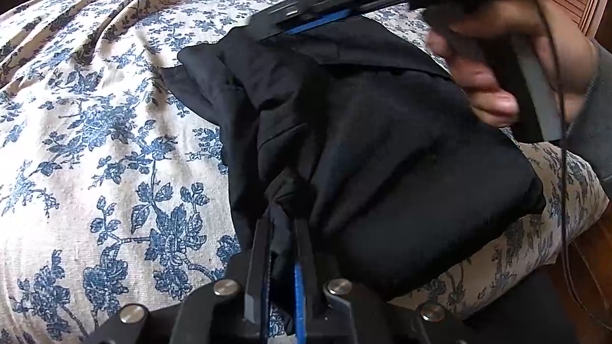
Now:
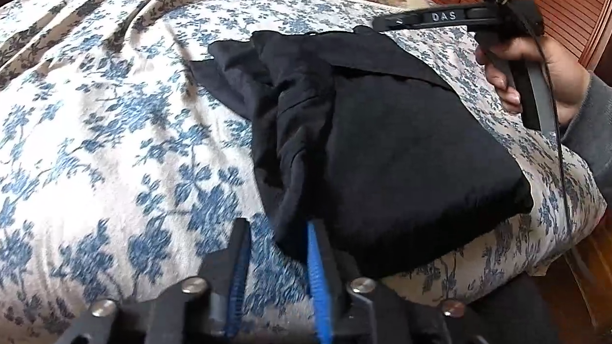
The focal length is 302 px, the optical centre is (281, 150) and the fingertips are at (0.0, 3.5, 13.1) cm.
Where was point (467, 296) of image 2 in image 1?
[477, 305]
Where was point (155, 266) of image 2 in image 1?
[112, 302]
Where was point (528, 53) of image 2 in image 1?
[517, 21]
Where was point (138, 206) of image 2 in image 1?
[92, 234]
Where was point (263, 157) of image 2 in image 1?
[239, 168]
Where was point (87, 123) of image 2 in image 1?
[46, 143]
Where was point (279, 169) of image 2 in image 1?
[259, 180]
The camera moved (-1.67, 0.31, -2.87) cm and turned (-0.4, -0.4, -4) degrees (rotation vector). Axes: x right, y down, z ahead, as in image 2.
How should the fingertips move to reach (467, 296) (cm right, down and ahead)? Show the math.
Same point in image 1: (477, 305)
Lens distortion: too large to triangulate
Estimated depth ≈ 20.3 cm
Right of the camera ≈ 16.3 cm
Down from the camera ≈ 12.7 cm
Offset = (right, down, depth) − fingertips = (16.3, 12.7, 20.3) − (0.0, 3.5, 13.1) = (16.3, 9.2, 7.2) cm
Would the fingertips close on that exact spot? no
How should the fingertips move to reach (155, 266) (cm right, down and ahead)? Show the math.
Same point in image 1: (112, 302)
Lens distortion: too large to triangulate
Estimated depth ≈ 14.5 cm
Right of the camera ≈ -6.8 cm
Down from the camera ≈ 6.3 cm
Offset = (right, down, depth) − fingertips = (-6.8, 6.3, 14.5) − (0.0, 3.5, 13.1) = (-6.8, 2.8, 1.4) cm
Would the fingertips close on that exact spot? no
